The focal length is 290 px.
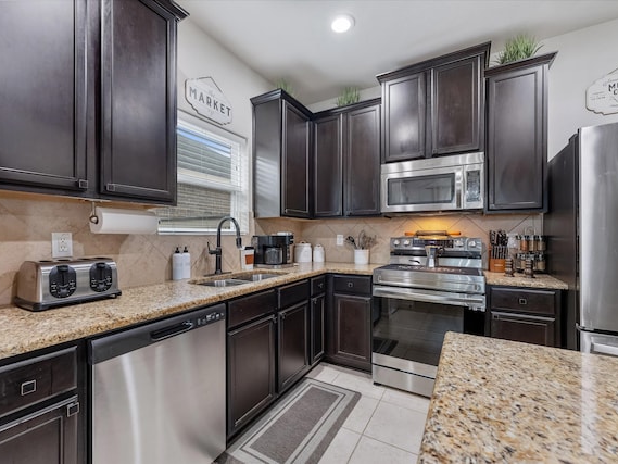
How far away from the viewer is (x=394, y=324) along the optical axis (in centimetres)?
242

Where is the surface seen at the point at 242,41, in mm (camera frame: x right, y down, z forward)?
(-573, -1635, 2499)

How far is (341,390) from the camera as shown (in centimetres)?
235

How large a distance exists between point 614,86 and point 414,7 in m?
1.70

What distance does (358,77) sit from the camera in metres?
3.10

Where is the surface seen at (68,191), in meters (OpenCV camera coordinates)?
(-1.08, -0.18, 1.29)

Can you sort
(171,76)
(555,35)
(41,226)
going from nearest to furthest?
(41,226) < (171,76) < (555,35)

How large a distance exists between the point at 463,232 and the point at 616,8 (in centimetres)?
193

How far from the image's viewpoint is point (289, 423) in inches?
76.5

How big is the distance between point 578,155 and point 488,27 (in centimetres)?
133

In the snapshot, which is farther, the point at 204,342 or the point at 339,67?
the point at 339,67

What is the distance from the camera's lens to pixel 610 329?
1.69 metres

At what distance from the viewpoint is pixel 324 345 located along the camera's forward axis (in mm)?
2742

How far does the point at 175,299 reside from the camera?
1478 mm

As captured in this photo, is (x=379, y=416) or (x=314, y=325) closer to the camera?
(x=379, y=416)

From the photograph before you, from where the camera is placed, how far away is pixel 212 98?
7.97 ft

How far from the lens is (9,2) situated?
109 centimetres

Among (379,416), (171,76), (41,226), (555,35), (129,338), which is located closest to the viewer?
(129,338)

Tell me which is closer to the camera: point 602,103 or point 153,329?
point 153,329

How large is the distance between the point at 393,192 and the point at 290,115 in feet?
4.16

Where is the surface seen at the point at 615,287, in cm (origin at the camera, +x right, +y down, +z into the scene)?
(172, 31, 168)

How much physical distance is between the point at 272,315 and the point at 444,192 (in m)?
1.78

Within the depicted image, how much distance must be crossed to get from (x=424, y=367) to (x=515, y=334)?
0.68 metres
